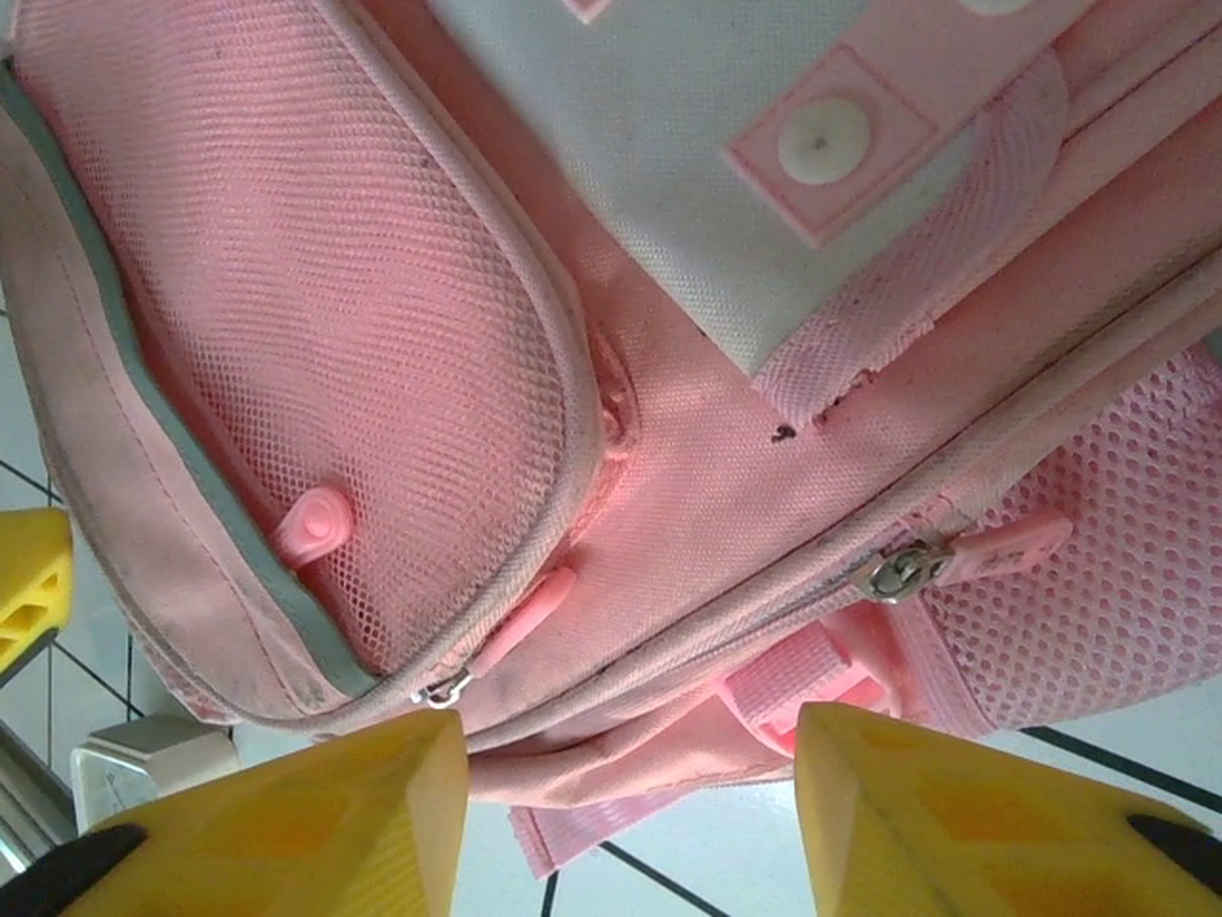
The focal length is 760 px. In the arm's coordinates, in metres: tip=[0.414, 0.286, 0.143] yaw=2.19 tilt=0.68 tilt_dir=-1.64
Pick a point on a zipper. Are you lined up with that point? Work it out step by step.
Zipper: at (907, 568)
Spot straight below the gripper: (786, 633)
Offset right in the picture ≈ 0.021 m
Offset up in the picture ≈ 0.014 m
Picture right, in the arm's axes = (cos(yaw), sin(yaw)) = (cos(2.19), sin(2.19)) = (-0.580, 0.814)
Picture up, in the arm's axes = (-sin(yaw), cos(yaw)) = (-0.814, -0.580)
Move = offset right × picture right + offset up × picture up = 0.021 × (-0.580, 0.814) + 0.014 × (-0.814, -0.580) = (-0.024, 0.009) m
New position = tip + move = (0.414, 0.286) + (-0.024, 0.009) = (0.390, 0.295) m
Length of the move = √((-0.024)² + 0.009²) = 0.026 m
Lined up (within 0.02 m)? 0.026 ≥ 0.02, so no
